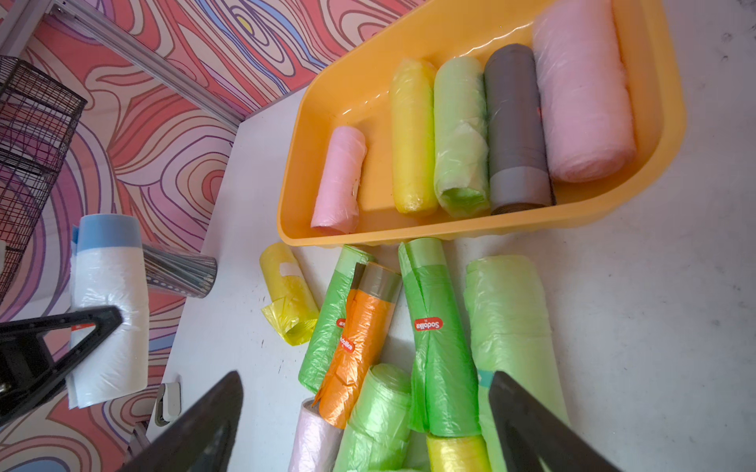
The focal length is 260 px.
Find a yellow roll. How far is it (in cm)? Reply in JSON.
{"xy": [292, 310], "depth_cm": 32.3}
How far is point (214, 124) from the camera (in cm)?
71.9
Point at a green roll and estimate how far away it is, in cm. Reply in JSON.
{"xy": [505, 299], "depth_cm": 18.8}
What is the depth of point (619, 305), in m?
0.19
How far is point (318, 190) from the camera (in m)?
0.39
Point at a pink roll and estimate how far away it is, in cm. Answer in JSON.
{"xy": [586, 110], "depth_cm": 19.2}
